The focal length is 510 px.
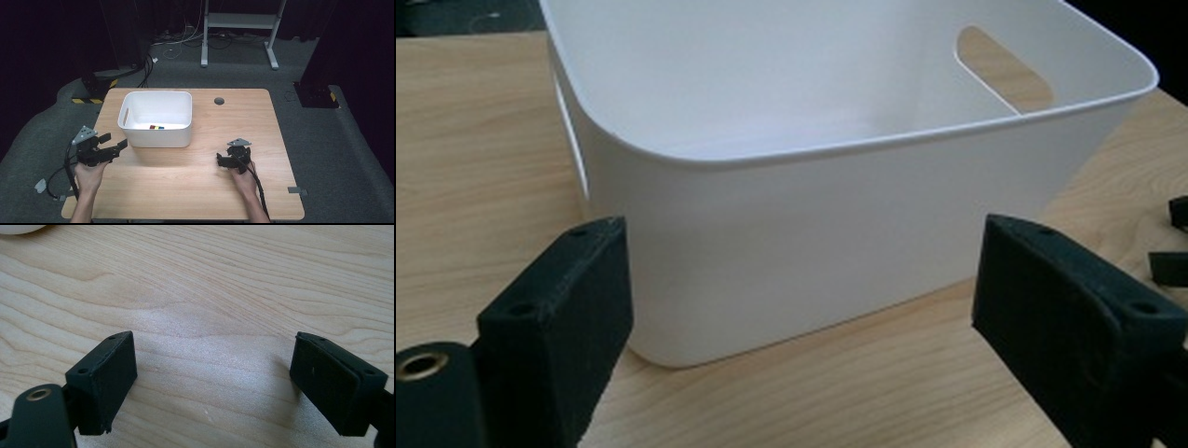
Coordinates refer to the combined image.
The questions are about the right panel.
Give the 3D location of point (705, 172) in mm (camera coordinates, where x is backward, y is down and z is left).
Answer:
(-143, -14, 25)

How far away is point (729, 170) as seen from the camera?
0.475 feet

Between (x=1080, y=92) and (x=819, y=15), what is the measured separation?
158 millimetres

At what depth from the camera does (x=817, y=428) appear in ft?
0.82

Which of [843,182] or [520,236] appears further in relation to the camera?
[520,236]

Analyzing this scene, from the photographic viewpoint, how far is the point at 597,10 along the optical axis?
0.850 ft

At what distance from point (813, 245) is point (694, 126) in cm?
17.9

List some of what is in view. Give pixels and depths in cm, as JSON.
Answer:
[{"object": "white bin", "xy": [821, 230], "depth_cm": 19.1}]

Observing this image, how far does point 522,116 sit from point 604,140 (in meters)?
0.26

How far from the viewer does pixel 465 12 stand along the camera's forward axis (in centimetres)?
150.5

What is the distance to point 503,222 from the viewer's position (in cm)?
28.5

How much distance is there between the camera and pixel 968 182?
212 mm

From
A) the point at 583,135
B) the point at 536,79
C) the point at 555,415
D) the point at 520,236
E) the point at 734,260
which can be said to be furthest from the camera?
the point at 536,79

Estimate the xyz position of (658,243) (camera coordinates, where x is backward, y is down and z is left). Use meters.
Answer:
(-0.167, 0.007, 0.044)

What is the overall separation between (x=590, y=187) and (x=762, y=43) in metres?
0.19

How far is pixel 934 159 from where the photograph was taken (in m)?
0.19

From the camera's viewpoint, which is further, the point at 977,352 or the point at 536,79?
the point at 536,79

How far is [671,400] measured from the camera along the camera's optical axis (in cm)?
24.2
